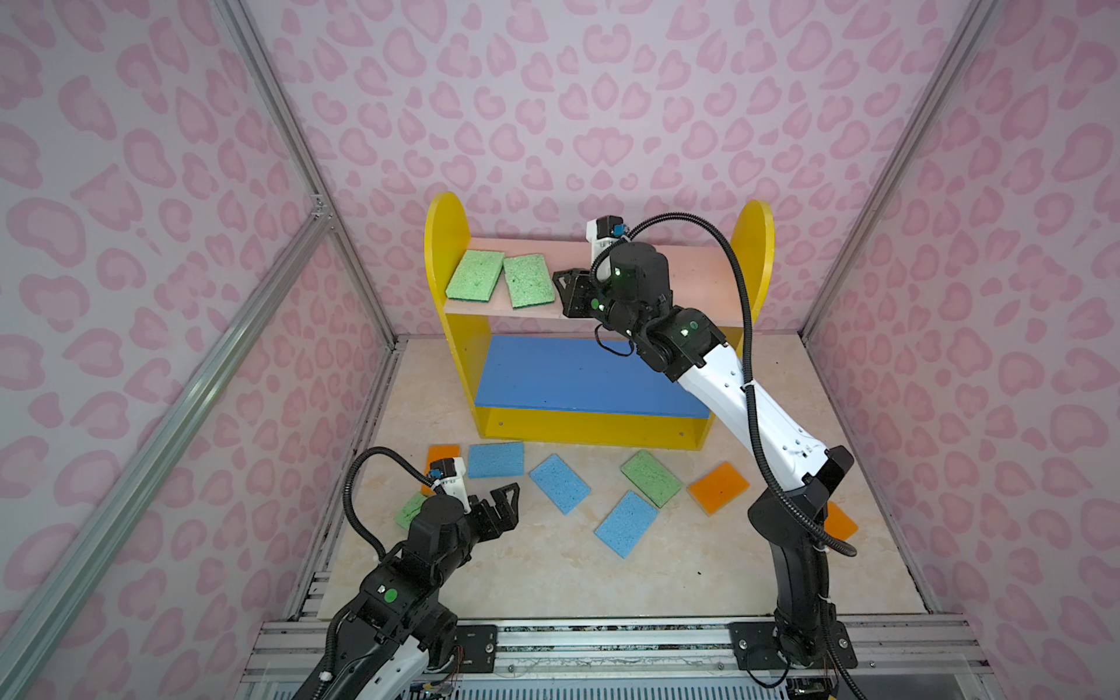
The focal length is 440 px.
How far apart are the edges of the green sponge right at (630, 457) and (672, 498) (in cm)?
12.2
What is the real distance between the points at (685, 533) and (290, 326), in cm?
89.4
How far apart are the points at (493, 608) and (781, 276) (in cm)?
101.8
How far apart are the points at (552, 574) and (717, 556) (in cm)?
32.5
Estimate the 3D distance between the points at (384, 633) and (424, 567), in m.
0.081
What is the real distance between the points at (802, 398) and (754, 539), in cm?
41.3
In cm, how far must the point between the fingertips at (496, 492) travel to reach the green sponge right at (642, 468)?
33.2
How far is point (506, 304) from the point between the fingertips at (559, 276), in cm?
9.8
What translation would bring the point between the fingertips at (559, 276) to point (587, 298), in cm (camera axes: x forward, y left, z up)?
-8.8, -4.3, -5.2
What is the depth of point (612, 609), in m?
0.794
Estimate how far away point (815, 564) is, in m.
0.578
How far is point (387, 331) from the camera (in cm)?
122.0
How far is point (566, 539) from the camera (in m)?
0.877
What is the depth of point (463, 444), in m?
1.000
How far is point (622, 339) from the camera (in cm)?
122.7
